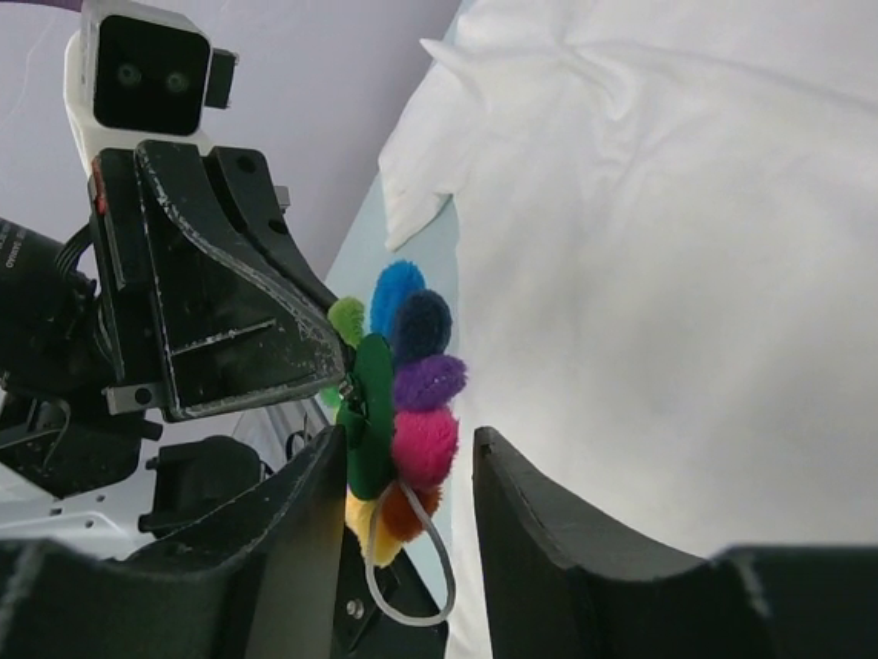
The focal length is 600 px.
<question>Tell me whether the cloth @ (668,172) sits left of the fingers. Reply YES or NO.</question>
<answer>NO</answer>
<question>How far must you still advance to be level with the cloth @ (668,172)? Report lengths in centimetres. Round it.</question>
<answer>21 centimetres</answer>
